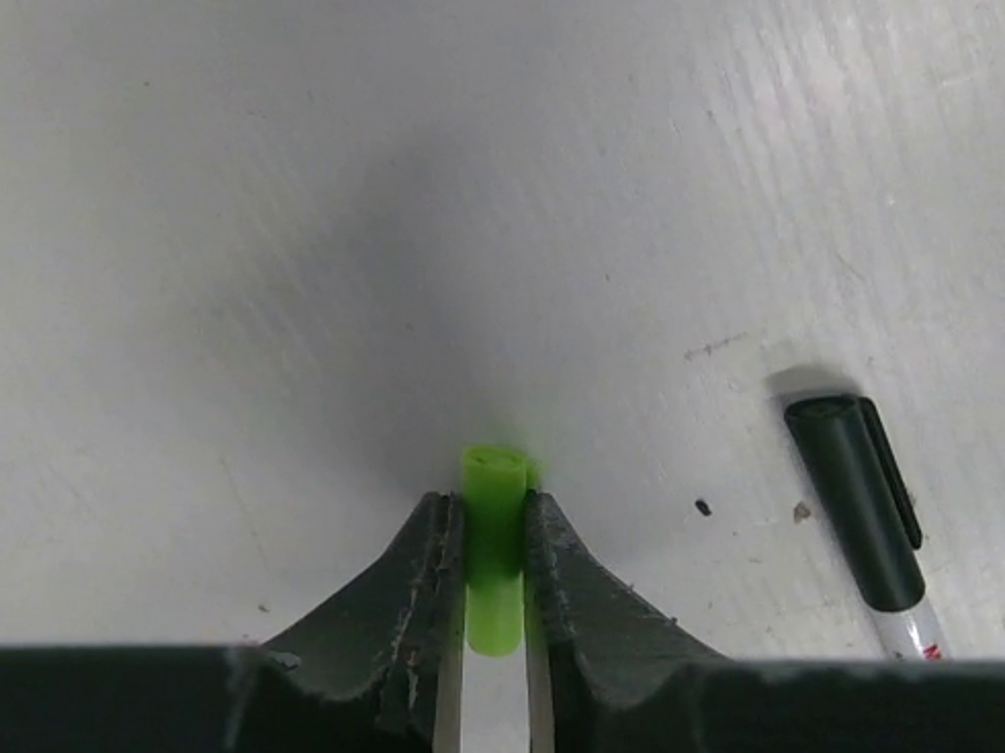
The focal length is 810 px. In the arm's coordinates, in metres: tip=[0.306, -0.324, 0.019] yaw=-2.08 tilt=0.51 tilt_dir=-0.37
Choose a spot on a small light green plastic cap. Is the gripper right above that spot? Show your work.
Small light green plastic cap: at (498, 477)
Spot straight below the gripper: (496, 510)
Offset right in the picture ≈ 0.001 m
Offset up in the picture ≈ 0.011 m
Picture right, in the arm's axes = (cos(yaw), sin(yaw)) = (cos(-2.08), sin(-2.08)) = (-0.487, -0.873)
Picture up, in the arm's axes = (-sin(yaw), cos(yaw)) = (0.873, -0.487)
Move = offset right * picture right + offset up * picture up = 0.001 * (-0.487, -0.873) + 0.011 * (0.873, -0.487) = (0.009, -0.006) m
New position = tip + move = (0.306, -0.324) + (0.009, -0.006) = (0.315, -0.330) m
Distance to move = sqrt(0.009^2 + (-0.006)^2) = 0.011 m
Lined up (within 0.02 m)? 0.011 < 0.02, so yes
